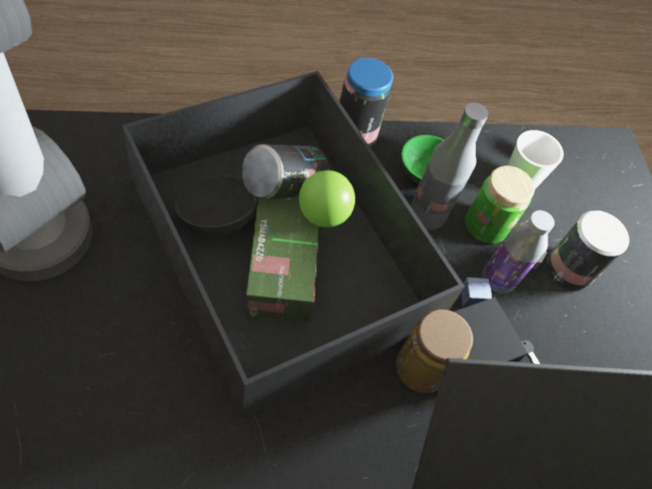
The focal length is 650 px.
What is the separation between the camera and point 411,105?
2.344m

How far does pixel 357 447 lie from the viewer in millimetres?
810

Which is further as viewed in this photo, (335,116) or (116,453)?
(335,116)

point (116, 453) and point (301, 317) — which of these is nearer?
point (116, 453)

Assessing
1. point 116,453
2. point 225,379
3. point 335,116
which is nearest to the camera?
point 116,453

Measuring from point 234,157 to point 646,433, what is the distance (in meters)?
0.678

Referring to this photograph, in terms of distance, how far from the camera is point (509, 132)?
113.1cm

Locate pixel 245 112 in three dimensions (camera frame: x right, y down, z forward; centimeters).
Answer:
(-12.0, -19.6, 96.6)

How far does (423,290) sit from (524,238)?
0.503ft

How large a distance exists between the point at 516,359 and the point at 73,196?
0.607 m

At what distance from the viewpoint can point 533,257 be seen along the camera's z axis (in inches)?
34.13

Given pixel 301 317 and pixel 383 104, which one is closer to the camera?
pixel 301 317

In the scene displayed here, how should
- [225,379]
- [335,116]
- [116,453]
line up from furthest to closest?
[335,116]
[225,379]
[116,453]

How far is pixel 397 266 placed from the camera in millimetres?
952

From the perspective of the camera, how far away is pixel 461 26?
2.614m

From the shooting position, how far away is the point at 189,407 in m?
0.808

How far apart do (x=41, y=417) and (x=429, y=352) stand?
470mm

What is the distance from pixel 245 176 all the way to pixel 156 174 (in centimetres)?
17.1

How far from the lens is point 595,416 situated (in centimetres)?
72.7

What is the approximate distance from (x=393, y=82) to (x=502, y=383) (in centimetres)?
185.5

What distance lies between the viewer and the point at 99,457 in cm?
76.3

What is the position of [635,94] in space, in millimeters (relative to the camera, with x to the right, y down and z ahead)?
(1211, -586, 2540)

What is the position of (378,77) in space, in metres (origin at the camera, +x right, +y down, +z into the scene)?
(0.077, -0.247, 0.956)
